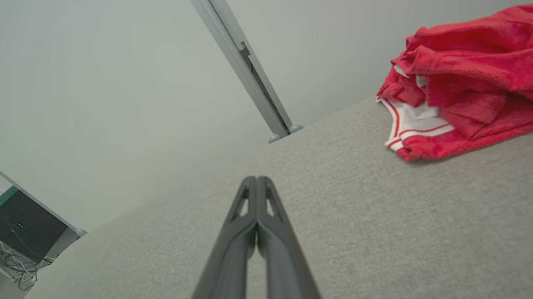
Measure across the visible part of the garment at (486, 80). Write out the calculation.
Real size ≈ 10.3 cm
Edges: (472, 20), (500, 141)
Size in pixels = √((500 - 472)² + (141 - 20)²) = 124 px
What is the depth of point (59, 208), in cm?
102.6
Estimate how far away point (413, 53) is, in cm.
22.0
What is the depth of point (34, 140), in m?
0.82
